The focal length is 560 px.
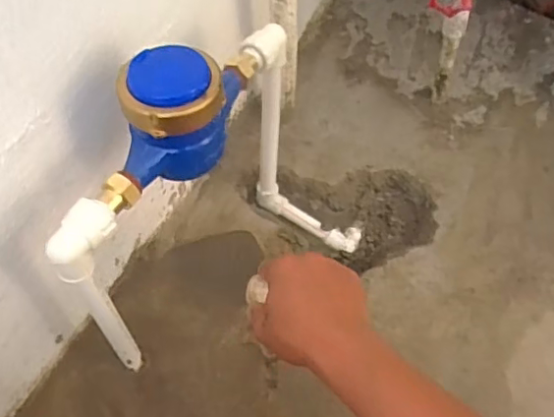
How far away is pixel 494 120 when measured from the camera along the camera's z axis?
816 millimetres

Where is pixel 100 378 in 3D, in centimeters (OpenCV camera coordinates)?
(-18.6, 17.9, 59.5)

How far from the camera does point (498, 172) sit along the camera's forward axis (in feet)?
2.504

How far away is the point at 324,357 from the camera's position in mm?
406

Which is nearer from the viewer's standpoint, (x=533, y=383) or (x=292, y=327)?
(x=292, y=327)

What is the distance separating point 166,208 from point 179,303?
0.119 meters

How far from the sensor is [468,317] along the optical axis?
0.644 metres

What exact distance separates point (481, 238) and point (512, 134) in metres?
0.190

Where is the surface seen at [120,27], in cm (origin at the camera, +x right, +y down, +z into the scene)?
(-13.4, -15.4, 48.2)

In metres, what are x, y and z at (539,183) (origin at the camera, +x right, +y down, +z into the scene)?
(0.349, -0.033, 0.750)

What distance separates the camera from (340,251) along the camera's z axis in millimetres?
733

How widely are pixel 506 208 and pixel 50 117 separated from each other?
557 millimetres

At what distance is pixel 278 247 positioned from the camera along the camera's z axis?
698 millimetres

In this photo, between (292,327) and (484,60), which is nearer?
(292,327)

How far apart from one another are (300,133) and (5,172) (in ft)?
1.476

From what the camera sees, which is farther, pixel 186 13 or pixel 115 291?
pixel 115 291

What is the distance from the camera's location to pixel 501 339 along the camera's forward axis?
2.057 feet

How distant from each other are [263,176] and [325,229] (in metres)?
0.107

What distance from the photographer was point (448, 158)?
2.554 ft

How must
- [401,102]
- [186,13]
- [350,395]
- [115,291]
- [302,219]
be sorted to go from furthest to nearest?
1. [401,102]
2. [302,219]
3. [115,291]
4. [186,13]
5. [350,395]

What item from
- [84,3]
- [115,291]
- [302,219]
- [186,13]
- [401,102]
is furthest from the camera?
[401,102]

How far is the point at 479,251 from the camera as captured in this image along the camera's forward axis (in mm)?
693

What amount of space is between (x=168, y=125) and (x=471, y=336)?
0.420 meters
